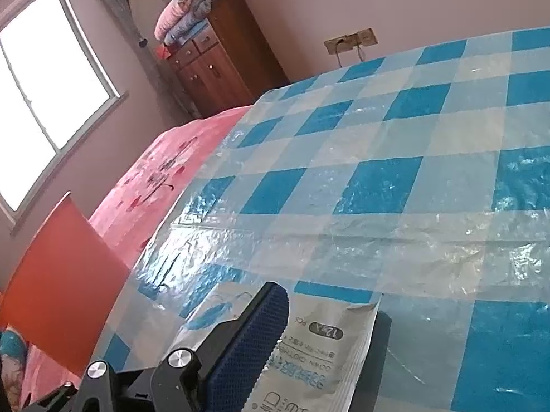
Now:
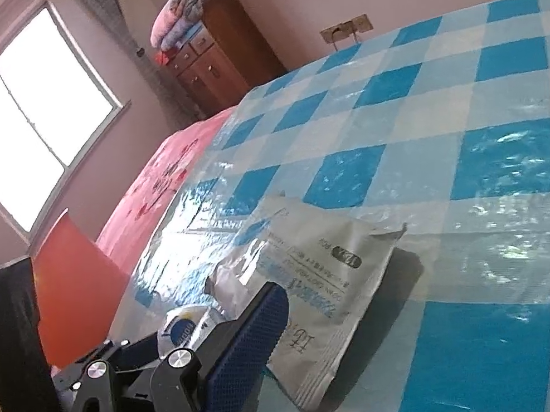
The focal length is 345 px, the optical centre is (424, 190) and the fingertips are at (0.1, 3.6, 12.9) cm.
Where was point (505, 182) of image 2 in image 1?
[542, 198]
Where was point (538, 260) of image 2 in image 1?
out of view
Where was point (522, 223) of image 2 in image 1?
out of view
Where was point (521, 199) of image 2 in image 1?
out of view
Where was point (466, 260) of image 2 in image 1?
[508, 265]
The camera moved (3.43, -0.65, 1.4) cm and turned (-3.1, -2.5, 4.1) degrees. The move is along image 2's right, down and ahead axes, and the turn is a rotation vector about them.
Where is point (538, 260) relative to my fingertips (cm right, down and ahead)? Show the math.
Same point in image 1: out of view, so can't triangulate
Depth ≈ 13.8 cm
Right of the camera ≈ 4.8 cm
Down from the camera ≈ 3.0 cm
From the fingertips = (right, down, depth) - fingertips = (4.8, 3.0, 13.8) - (0.1, 3.6, 12.9) = (4.7, -0.6, 0.9) cm
Would closing now pinch that exact spot? maybe
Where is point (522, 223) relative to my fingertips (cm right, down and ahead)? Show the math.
Same point in image 1: out of view, so can't triangulate
Depth ≈ 15.3 cm
Right of the camera ≈ 4.5 cm
Down from the camera ≈ 1.5 cm
From the fingertips = (right, down, depth) - fingertips = (4.5, 1.5, 15.3) - (0.1, 3.6, 12.9) = (4.4, -2.1, 2.4) cm
Would closing now pinch that exact spot? no
